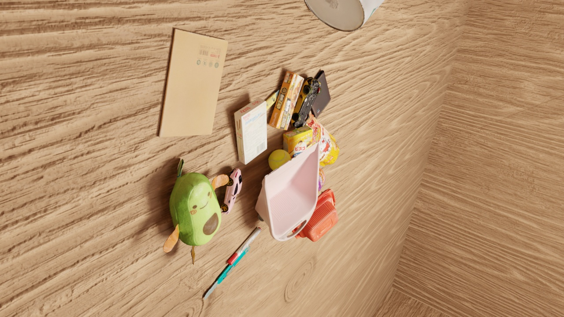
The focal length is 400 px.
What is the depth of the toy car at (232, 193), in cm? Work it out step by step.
Edges: (238, 168), (227, 213)
Actual span parallel to the image plane ~ 11.8 cm
Apparent span = sqrt((238 - 227)**2 + (213 - 168)**2) = 46 px
Depth = focal length * actual span / apparent span = 400 * 11.8 / 46 = 102.6 cm
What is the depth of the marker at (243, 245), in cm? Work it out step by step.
Edges: (260, 227), (228, 264)
Actual span parallel to the image plane ~ 14.4 cm
Apparent span = sqrt((260 - 228)**2 + (264 - 227)**2) = 49 px
Depth = focal length * actual span / apparent span = 400 * 14.4 / 49 = 117.6 cm
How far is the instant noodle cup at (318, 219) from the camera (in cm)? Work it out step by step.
Edges: (331, 189), (303, 237)
Actual span parallel to the image plane ~ 18.5 cm
Apparent span = sqrt((331 - 303)**2 + (237 - 189)**2) = 56 px
Depth = focal length * actual span / apparent span = 400 * 18.5 / 56 = 132.1 cm
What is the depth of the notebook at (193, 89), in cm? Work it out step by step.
Edges: (200, 33), (184, 136)
Actual span parallel to the image plane ~ 21.1 cm
Apparent span = sqrt((200 - 184)**2 + (136 - 33)**2) = 104 px
Depth = focal length * actual span / apparent span = 400 * 21.1 / 104 = 81.2 cm
